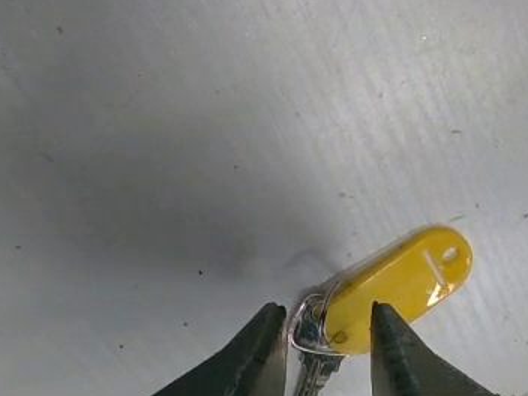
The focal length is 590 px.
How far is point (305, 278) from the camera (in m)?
0.163
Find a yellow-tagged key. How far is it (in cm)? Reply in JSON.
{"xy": [417, 272], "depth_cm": 16.7}
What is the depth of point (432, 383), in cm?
9.1
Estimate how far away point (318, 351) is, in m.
0.172
